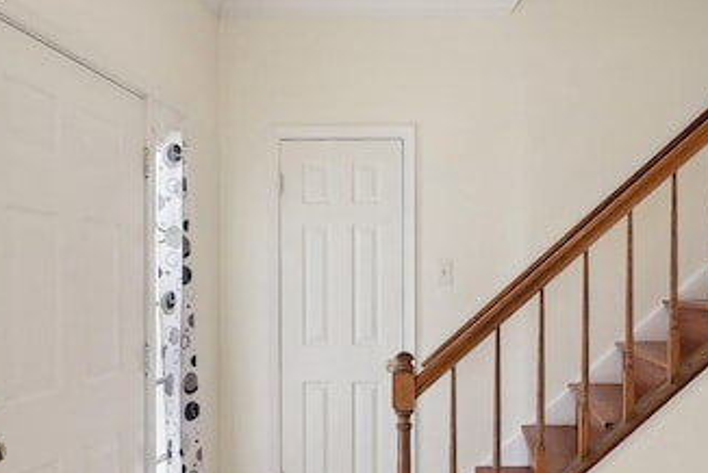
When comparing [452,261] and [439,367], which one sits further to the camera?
[452,261]

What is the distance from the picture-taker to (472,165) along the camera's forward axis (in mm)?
3215

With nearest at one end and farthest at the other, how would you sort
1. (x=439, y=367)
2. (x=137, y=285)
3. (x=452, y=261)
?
(x=439, y=367) < (x=137, y=285) < (x=452, y=261)

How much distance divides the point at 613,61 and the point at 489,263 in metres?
1.08

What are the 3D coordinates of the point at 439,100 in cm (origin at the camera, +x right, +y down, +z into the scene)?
(42, -64, 325)

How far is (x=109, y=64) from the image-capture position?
2.46 m

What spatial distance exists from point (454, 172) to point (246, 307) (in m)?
1.19

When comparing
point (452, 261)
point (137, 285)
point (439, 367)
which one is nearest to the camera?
point (439, 367)

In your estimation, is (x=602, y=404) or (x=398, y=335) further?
(x=398, y=335)

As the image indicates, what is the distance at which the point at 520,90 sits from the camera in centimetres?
315

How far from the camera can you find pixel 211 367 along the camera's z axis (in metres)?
3.31

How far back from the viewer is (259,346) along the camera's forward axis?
11.0ft

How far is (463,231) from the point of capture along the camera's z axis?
3.20 m

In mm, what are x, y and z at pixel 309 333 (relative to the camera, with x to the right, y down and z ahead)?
(-200, 470, 3320)

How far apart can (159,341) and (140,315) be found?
19 cm

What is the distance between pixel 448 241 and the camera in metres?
3.21

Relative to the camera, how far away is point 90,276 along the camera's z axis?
2.33 meters

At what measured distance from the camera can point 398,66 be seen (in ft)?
10.8

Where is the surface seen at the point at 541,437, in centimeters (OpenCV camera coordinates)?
(59, 63, 204)

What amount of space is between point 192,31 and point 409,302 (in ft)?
4.99

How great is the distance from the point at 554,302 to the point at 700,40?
4.46 feet

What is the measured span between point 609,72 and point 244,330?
2.10 m

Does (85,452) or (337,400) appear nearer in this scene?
(85,452)
